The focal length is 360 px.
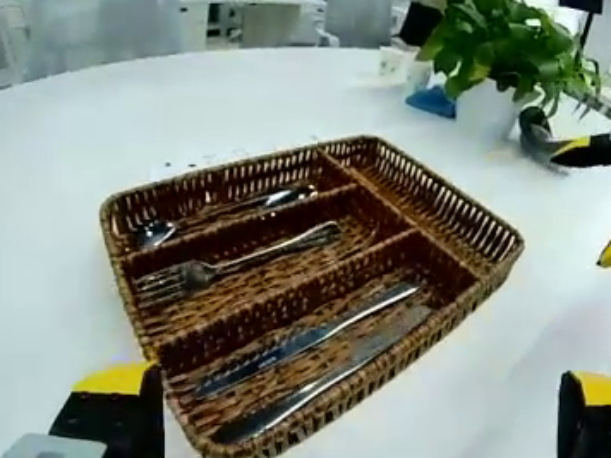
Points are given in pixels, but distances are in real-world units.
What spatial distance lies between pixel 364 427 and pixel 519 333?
0.183m

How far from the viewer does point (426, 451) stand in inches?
8.34

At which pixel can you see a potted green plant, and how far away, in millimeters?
(500, 47), 508 millimeters

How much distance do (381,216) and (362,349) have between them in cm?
14.5

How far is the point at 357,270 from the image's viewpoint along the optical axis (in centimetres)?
30.5

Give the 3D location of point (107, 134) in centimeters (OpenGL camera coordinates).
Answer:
(-31.5, 13.6, -49.2)

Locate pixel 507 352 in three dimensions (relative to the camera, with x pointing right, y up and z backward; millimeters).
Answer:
(178, -118, -280)

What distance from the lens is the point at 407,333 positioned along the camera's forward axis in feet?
0.942

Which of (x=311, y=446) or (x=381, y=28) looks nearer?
(x=311, y=446)

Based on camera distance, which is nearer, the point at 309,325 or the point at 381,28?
the point at 309,325

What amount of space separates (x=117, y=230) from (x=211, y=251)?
0.102 meters

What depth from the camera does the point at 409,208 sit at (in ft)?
1.405

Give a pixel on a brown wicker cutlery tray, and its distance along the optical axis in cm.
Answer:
(483, 225), 36.8 cm

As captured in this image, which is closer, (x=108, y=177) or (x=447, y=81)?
(x=108, y=177)

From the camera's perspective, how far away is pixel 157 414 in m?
0.087

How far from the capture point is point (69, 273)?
0.294m

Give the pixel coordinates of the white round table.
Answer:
(2,268)

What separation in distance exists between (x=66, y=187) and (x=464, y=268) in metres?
0.458

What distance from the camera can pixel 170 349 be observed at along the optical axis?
0.218m

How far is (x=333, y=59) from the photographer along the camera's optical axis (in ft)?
3.208
